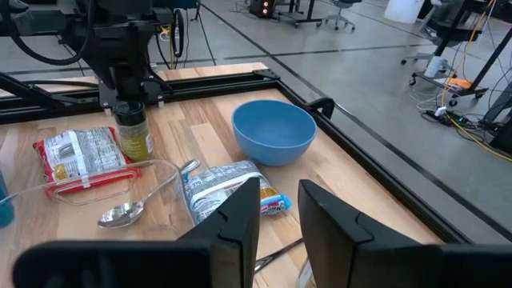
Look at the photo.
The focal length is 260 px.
Query: Compared with the jaws, is the steel spoon located at (125,213) on the left or the right?
A: left
B: right
Result: A
Query: Per the end effector's camera, does it need to go up or down to point at the steel spoon located at (125,213)?
A: down
B: up
Result: A
Query: find the forward offset of the steel spoon located at (125,213) from the fingertips along the tool axis
A: 584 mm
B: 281 mm
C: 405 mm
D: 195 mm
Result: D
